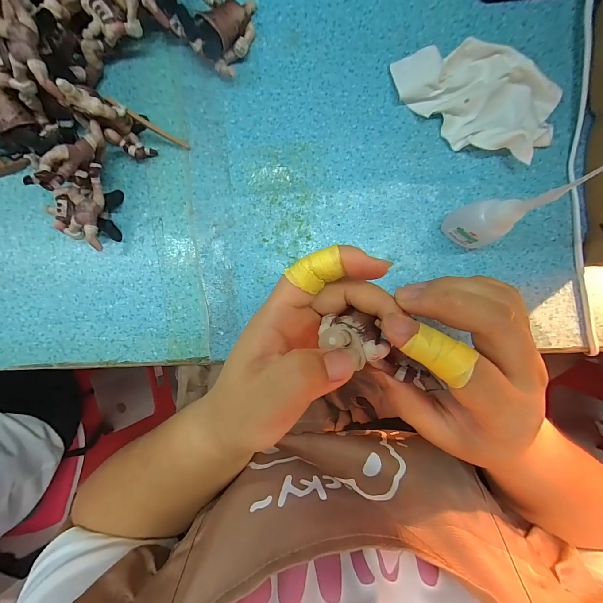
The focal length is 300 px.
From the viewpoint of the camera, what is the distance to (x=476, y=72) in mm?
227

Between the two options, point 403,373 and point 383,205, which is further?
point 383,205

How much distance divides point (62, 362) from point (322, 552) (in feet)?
0.82

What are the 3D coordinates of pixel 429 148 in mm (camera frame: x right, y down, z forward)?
(102, -122, 237)

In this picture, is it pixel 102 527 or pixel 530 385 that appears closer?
pixel 530 385

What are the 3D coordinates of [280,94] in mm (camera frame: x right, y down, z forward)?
(-17, -166, 238)

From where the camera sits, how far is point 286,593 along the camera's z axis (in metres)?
0.17

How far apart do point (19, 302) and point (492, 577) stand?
39.0 cm

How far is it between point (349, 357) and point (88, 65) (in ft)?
0.95

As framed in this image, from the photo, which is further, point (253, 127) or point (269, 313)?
point (253, 127)

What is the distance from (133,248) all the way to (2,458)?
1.281 ft

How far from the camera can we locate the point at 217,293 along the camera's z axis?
0.811 feet

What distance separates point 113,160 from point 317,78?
0.585 feet

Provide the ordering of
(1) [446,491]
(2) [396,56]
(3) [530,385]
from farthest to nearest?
(2) [396,56]
(1) [446,491]
(3) [530,385]

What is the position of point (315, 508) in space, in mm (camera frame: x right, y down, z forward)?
(8, 119, 172)

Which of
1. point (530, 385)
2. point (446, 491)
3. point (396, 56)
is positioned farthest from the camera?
point (396, 56)

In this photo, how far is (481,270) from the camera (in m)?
0.24

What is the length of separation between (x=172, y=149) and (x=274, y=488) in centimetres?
26.3

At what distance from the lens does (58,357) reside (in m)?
0.25

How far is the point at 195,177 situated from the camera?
9.49 inches

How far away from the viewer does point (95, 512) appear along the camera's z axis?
0.728 ft

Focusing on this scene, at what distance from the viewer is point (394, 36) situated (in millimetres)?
233

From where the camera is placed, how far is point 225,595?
0.468ft
